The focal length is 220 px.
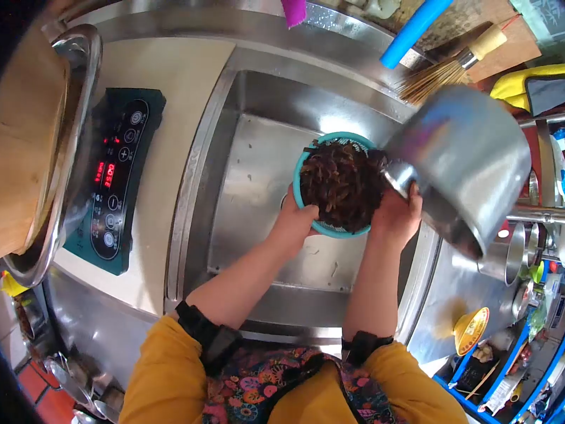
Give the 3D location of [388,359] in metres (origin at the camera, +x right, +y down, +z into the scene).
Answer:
(0.150, 0.219, 0.238)

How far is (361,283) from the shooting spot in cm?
32.2

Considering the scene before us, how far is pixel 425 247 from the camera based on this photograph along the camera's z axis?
0.447 meters

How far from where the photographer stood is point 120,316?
528 mm

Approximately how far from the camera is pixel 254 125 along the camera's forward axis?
61.9 centimetres

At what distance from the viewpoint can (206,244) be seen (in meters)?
0.576

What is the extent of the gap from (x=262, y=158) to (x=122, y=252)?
46.3 cm

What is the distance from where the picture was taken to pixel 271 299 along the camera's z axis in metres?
0.614

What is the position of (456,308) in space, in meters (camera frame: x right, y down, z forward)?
(0.555, 0.317, 0.483)

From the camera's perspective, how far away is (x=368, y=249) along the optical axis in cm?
32.7

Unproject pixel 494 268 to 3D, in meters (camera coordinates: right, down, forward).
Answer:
(0.649, 0.178, 0.410)

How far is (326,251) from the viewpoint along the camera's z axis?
0.878 m

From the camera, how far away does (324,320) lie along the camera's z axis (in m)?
0.667
